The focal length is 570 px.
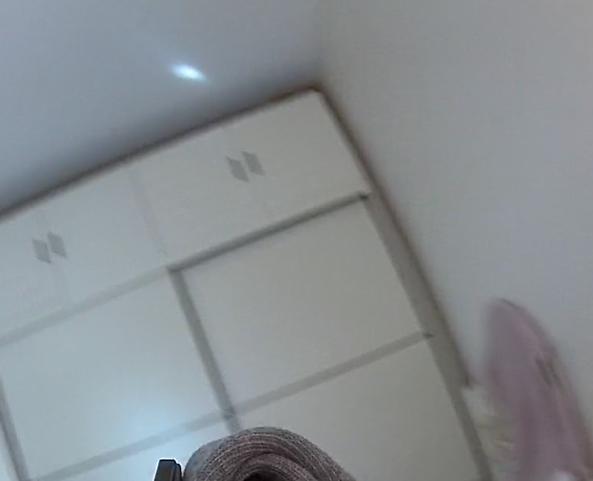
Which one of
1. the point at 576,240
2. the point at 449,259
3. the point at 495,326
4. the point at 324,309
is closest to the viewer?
the point at 576,240

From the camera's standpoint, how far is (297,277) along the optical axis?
2303 mm

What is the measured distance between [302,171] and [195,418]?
3.653ft

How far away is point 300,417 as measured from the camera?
83.18 inches

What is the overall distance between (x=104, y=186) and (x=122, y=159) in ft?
0.470

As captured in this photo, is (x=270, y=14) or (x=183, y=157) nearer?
(x=270, y=14)

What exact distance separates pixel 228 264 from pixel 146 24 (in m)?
1.010

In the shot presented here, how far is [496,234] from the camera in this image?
62.85 inches

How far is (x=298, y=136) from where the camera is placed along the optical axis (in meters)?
2.488

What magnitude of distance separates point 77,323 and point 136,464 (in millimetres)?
634

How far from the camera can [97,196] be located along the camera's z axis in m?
2.383

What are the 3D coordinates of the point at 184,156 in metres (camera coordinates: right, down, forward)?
(-0.476, -0.373, 2.447)

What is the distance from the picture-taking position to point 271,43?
2190 millimetres

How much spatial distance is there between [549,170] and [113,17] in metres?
1.395

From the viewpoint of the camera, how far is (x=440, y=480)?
6.646ft

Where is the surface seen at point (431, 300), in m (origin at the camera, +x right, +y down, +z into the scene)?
(0.539, 0.227, 2.233)

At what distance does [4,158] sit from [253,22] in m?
1.112

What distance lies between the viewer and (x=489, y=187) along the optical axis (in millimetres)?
1547

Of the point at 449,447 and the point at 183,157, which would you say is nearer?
the point at 449,447

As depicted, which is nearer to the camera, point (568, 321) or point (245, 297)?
point (568, 321)

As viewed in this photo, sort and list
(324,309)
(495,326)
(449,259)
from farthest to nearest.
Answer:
(324,309) > (449,259) > (495,326)

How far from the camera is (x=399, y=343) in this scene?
7.279ft

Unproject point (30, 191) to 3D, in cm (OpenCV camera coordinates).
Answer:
(-115.7, -24.7, 232.9)
